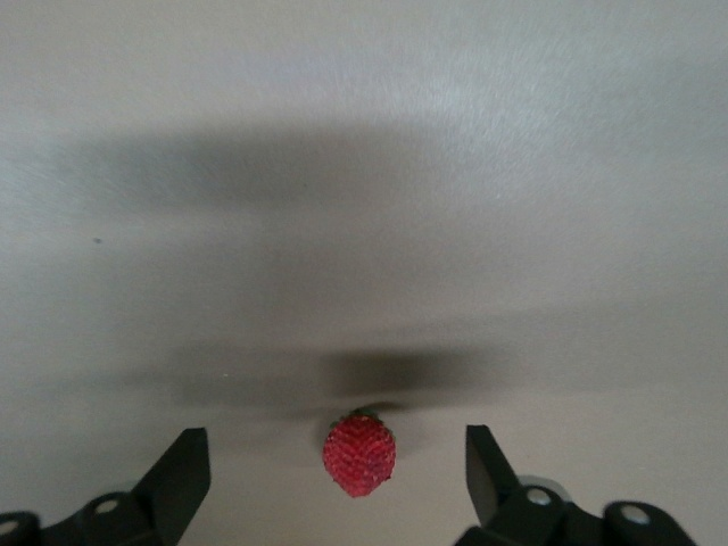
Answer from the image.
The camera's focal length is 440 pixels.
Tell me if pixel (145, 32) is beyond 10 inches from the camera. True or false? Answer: false
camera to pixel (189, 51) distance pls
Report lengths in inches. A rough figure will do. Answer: 6 inches
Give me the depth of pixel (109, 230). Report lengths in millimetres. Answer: 183 millimetres
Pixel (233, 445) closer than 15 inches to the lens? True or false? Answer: true
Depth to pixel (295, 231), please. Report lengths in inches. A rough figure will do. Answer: 7 inches
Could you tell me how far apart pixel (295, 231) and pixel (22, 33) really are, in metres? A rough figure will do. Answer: 0.12 metres
